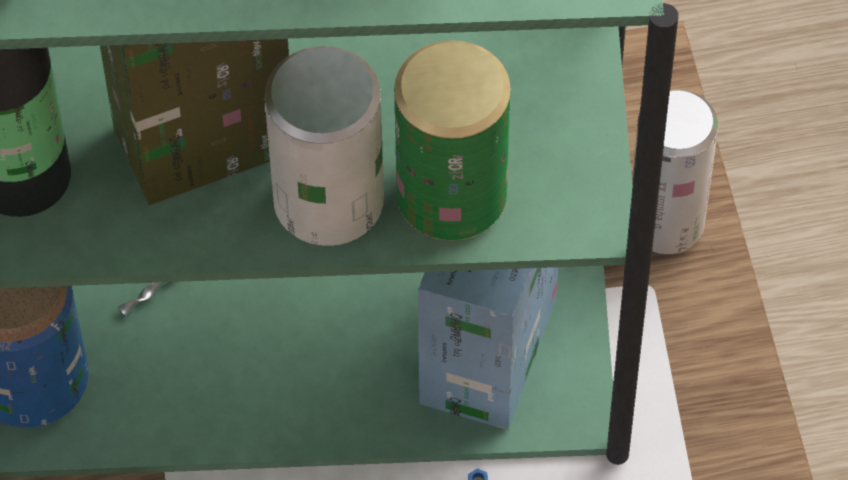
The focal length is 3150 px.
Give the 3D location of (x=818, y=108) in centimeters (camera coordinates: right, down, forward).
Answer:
(39.9, -13.3, 318.6)

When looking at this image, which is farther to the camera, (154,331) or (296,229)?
(154,331)

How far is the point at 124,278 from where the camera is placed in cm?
186.9

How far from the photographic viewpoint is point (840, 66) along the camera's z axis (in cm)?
321.2

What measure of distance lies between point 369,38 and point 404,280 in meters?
0.253

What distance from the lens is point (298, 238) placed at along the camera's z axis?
187.4 cm

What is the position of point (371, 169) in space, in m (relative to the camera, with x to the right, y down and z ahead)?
(-0.030, -0.041, 1.824)

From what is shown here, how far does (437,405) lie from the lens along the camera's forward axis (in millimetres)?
2096

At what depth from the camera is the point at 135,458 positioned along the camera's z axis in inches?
82.06

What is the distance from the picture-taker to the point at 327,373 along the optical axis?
2.116m

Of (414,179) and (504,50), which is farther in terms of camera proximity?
(504,50)

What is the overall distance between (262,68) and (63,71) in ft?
0.582

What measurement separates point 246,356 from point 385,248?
27.6 centimetres

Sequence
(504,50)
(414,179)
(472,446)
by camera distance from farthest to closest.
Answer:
(472,446)
(504,50)
(414,179)

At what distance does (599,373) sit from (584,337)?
2.9 centimetres

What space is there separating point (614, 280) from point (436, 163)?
0.389 m

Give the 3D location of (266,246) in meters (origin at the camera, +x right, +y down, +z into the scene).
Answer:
(-0.094, 0.004, 1.876)

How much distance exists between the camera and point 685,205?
6.938 feet

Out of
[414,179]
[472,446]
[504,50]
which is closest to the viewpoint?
[414,179]

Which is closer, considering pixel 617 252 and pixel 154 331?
pixel 617 252

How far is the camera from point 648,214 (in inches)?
71.48

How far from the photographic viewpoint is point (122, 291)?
215.0 centimetres

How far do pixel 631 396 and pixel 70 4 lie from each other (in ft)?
1.714
